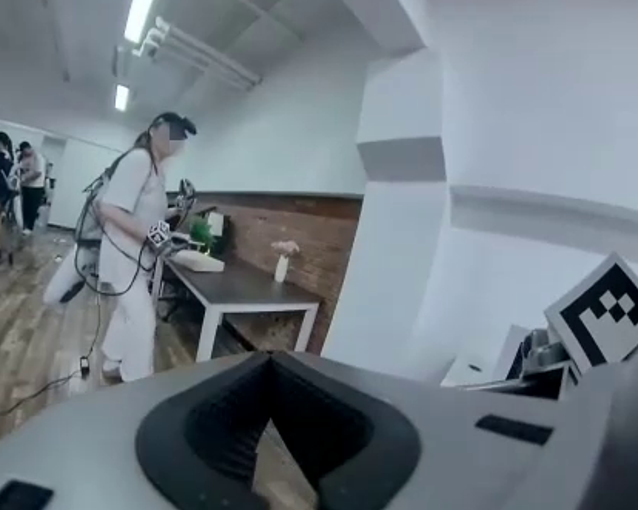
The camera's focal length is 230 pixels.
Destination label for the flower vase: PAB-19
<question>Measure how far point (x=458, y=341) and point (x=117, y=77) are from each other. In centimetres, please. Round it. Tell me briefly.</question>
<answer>It comes to 469 cm.</answer>
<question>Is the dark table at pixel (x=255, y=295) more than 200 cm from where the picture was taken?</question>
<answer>no</answer>
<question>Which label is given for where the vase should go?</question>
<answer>It's PAB-19.</answer>
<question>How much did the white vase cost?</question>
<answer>The photo can't tell me what the vase cost.</answer>
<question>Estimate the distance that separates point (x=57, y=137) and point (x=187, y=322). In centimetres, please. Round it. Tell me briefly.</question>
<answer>Just about 520 cm.</answer>
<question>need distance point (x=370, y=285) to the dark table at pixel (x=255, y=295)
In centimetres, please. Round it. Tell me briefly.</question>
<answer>It comes to 60 cm.</answer>
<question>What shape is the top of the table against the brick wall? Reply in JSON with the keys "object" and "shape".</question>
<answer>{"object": "table top", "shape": "rectangular"}</answer>
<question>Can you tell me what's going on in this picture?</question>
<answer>A person in white clothes with a headset and a wired backpack stands by a table holding a plant and a vase of flowers, seen past a grey gripper in a room with a wooden floor.</answer>
